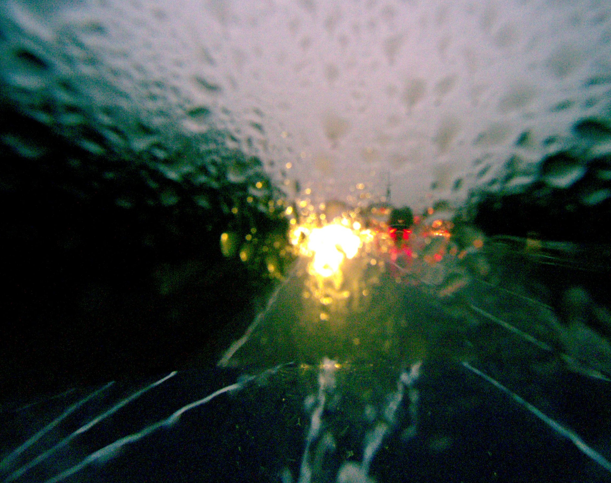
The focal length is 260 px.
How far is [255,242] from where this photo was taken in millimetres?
25226

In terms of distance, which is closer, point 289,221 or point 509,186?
point 509,186

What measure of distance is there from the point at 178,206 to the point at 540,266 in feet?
53.7

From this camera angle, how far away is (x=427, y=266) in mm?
9960

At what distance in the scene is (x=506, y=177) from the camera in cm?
2490

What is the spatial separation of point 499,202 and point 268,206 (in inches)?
1029

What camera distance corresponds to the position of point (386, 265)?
10.9 m

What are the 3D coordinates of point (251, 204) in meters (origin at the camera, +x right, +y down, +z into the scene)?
(-7.61, -5.19, 37.52)

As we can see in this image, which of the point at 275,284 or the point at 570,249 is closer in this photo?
the point at 275,284

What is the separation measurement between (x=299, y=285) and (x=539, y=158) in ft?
71.1

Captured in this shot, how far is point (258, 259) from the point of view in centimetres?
1615

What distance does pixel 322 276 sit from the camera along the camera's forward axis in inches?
351

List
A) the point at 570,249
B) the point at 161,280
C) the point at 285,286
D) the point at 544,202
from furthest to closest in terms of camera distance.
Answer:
the point at 544,202
the point at 570,249
the point at 161,280
the point at 285,286

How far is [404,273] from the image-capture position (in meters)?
8.61

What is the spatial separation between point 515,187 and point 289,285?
26936 millimetres

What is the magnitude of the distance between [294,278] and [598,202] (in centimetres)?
2058

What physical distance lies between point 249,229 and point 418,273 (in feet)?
59.2

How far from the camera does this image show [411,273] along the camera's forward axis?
8.60 meters

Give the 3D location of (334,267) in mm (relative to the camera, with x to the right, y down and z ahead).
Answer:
(1168, 1037, 10643)

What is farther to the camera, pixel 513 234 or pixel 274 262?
pixel 513 234

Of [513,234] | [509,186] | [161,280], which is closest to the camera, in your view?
[161,280]

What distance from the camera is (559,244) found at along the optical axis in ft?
50.0

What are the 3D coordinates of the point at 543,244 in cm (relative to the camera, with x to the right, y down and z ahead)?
(1620, 25, 1644)
